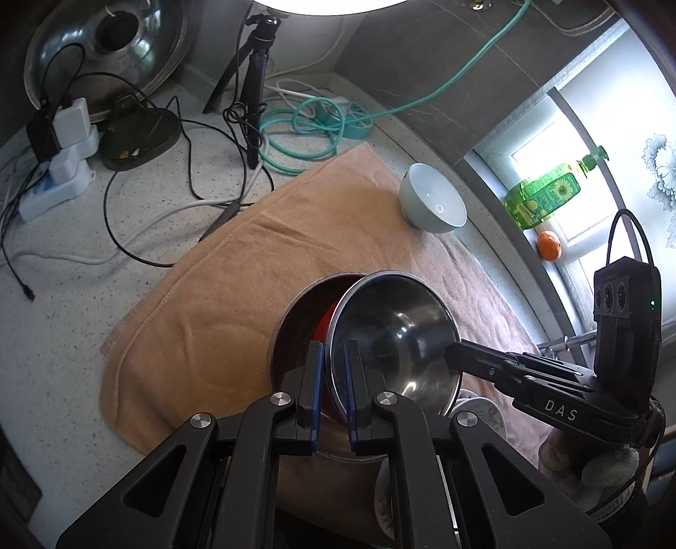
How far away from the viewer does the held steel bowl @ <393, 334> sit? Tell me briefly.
The held steel bowl @ <393, 334> has a depth from the camera of 187 mm.
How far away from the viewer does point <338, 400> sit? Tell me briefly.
Point <338, 400> has a depth from the camera of 118 mm.
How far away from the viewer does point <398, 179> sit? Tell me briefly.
Point <398, 179> has a depth from the camera of 395 mm.
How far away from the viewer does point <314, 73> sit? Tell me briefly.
Point <314, 73> has a depth from the camera of 426 mm.
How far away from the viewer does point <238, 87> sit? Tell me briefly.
Point <238, 87> has a depth from the camera of 303 mm.
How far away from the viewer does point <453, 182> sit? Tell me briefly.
Point <453, 182> has a depth from the camera of 488 mm.
